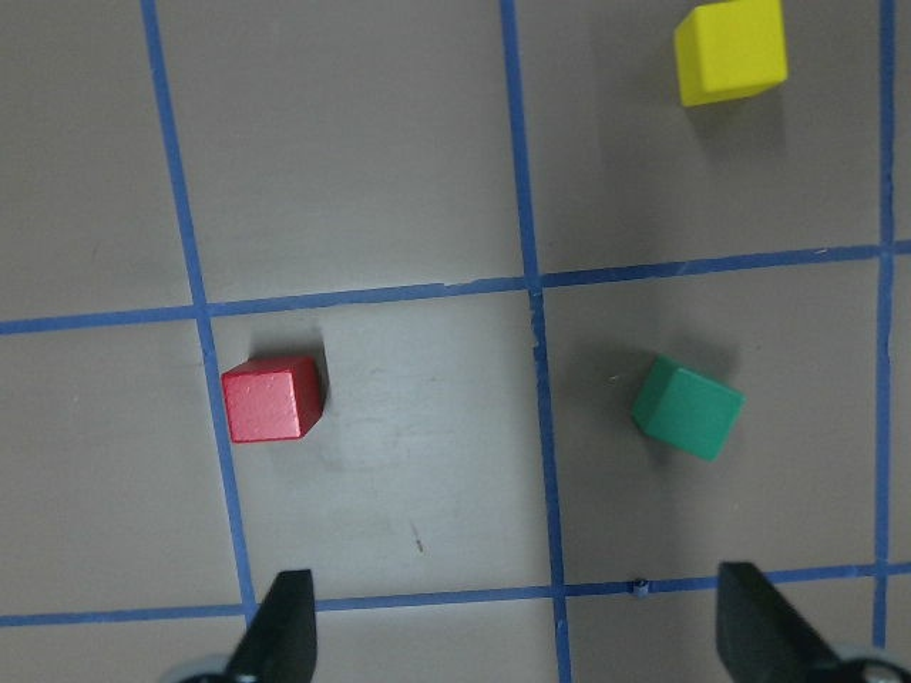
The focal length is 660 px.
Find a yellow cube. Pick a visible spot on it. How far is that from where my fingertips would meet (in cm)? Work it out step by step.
Where the fingertips would meet: pixel (510, 580), depth ≈ 16.0 cm
Yellow cube: pixel (729, 43), depth ≈ 38.6 cm
Ahead = object depth - fingertip depth = 38.6 - 16.0 = 22.6 cm
Right of the fingertips ≈ 14.5 cm
Down from the fingertips ≈ -23.3 cm
Distance = √(ahead² + right² + down²) = √(22.6² + 14.5² + (-23.3)²) = 35.6 cm
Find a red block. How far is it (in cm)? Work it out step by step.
Pixel: (274, 401)
Edge pixels: (225, 403), (319, 395)
Span in the image = √((319 - 225)² + (403 - 395)²) = 94 px
Actual span ≈ 6.4 cm
Distance from the camera = focal length × actual span / span in the image = 660 × 6.4 / 94 = 44.9 cm
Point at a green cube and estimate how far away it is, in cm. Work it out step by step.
Pixel: (681, 409)
Edge pixels: (643, 389), (729, 430)
Span in the image = √((729 - 643)² + (430 - 389)²) = 95 px
Actual span ≈ 6.1 cm
Distance from the camera = focal length × actual span / span in the image = 660 × 6.1 / 95 = 42.4 cm
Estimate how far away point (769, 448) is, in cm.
47.7
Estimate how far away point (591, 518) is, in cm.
49.2
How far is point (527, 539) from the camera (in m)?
0.50
